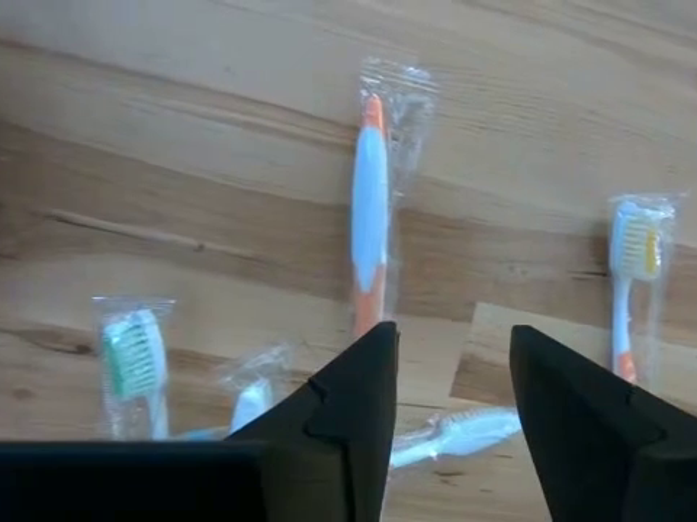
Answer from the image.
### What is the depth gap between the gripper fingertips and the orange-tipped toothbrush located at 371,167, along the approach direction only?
3.3 in

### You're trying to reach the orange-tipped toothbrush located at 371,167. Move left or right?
left

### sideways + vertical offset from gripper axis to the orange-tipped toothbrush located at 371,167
left 1.0 in, then up 1.1 in

